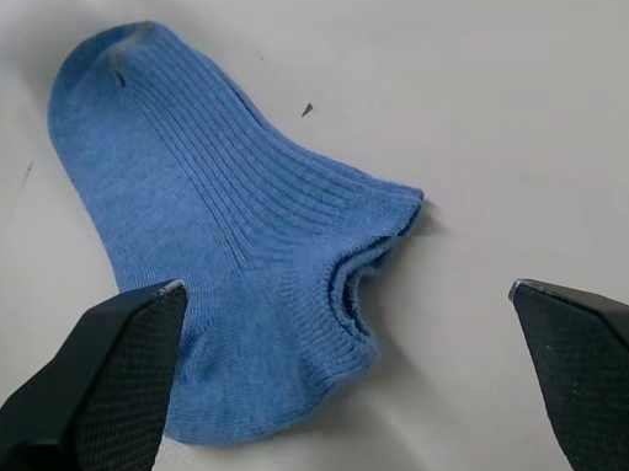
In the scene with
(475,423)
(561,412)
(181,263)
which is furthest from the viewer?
(181,263)

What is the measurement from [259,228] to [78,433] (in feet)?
0.368

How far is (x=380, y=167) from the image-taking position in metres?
0.170

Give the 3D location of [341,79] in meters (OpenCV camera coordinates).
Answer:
(0.011, -0.065, 0.201)

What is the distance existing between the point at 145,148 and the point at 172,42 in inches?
2.06

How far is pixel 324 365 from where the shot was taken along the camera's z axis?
0.120m

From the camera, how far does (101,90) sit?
0.225 metres

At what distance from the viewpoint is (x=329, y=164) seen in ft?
0.528

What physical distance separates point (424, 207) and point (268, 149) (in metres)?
0.060

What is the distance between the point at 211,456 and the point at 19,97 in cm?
24.7

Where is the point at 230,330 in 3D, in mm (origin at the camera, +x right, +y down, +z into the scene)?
(-25, 29, 147)

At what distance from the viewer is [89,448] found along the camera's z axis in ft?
0.191

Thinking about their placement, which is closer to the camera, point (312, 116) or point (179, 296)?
point (179, 296)

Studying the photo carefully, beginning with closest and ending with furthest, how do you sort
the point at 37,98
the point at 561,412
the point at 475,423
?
the point at 561,412 < the point at 475,423 < the point at 37,98

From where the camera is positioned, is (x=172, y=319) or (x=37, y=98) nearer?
(x=172, y=319)

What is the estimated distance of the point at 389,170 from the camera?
0.168 m

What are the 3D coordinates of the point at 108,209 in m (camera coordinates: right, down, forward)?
(-0.082, -0.010, 0.193)

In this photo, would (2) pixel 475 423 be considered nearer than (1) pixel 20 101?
Yes

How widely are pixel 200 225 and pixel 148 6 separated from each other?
17.6 cm

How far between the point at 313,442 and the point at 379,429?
0.018 meters

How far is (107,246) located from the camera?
7.34 inches

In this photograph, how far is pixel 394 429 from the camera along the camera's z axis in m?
0.126

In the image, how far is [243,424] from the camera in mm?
127
